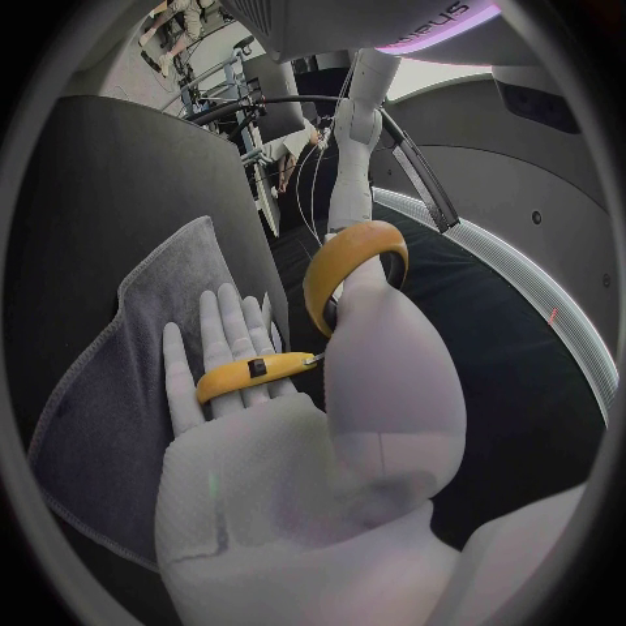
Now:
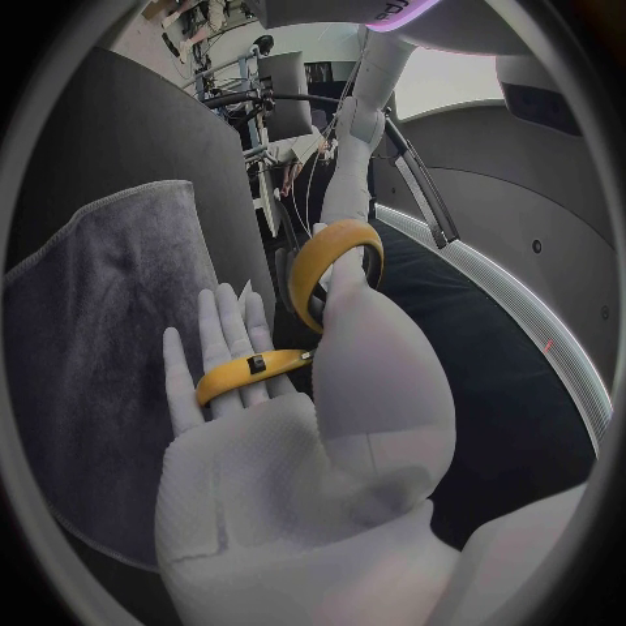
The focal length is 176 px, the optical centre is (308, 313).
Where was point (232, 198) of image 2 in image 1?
[242, 216]
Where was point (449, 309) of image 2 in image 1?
[454, 287]
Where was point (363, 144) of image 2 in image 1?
[362, 146]
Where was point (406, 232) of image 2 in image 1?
[405, 213]
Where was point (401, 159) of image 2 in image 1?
[398, 149]
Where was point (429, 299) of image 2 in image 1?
[434, 278]
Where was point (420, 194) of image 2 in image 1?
[419, 181]
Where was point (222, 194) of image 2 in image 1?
[233, 216]
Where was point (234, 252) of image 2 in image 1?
[251, 269]
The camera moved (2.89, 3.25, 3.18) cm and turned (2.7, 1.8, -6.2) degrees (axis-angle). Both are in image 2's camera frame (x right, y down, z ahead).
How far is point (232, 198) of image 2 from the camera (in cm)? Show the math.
In image 1: (242, 216)
Lens distortion: too large to triangulate
Estimated depth ~ 39.8 cm
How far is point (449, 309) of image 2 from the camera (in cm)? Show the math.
In image 1: (454, 287)
Lens distortion: too large to triangulate
Estimated depth ~ 113.4 cm
